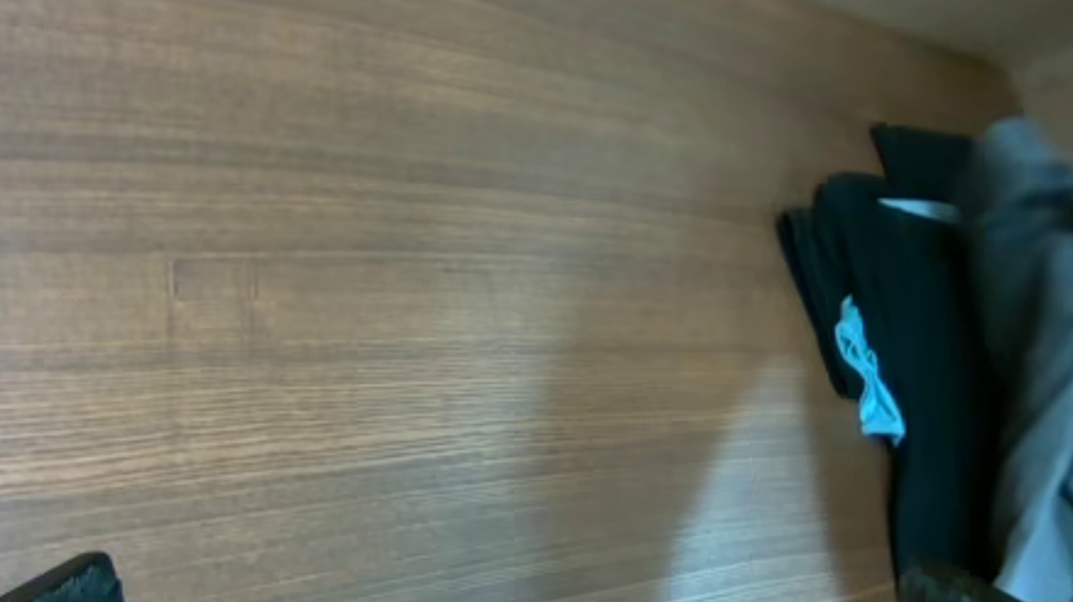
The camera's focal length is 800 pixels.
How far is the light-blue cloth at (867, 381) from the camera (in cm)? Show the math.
True size ≈ 10.0 cm
Endpoints: (843, 306), (886, 436)
Size in the image = √((886 − 843)² + (436 − 306)²) = 137 px
Depth = focal length × true size ÷ size in the image = 800 × 10.0 ÷ 137 = 58.4 cm
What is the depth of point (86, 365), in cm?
32.9
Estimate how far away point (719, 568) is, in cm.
47.7
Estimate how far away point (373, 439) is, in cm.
38.6
